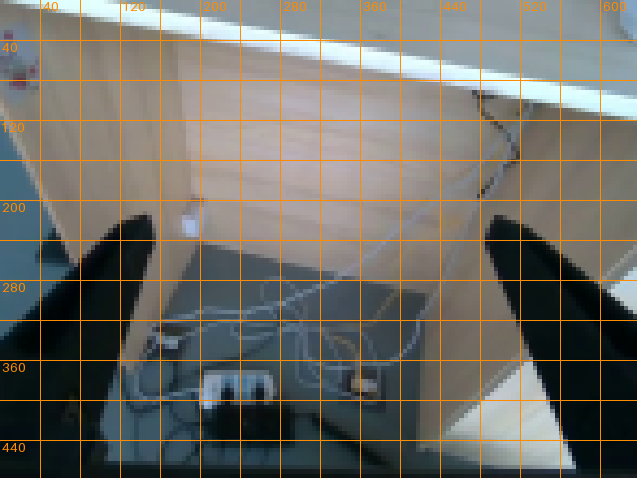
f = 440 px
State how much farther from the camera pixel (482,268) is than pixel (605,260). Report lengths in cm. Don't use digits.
Thirty-eight centimetres
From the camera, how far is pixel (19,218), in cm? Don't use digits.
One hundred thirty-seven centimetres
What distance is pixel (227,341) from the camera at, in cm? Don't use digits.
One hundred twenty-three centimetres
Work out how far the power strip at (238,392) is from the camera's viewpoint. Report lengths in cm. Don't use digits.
One hundred eleven centimetres
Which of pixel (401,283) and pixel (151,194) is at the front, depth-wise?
Pixel (151,194)
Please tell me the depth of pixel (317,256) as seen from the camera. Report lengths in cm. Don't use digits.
One hundred thirty-five centimetres
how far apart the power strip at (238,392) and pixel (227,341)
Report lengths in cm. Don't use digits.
Sixteen centimetres
